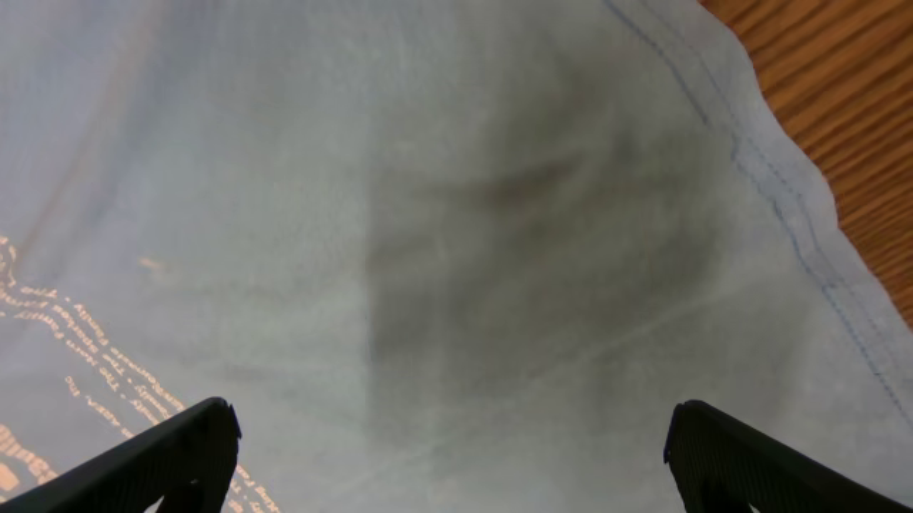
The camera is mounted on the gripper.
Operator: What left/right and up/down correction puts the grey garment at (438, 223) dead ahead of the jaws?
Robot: 0.2in to the left, then 0.6in up
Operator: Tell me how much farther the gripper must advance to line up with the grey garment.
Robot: 3.1in
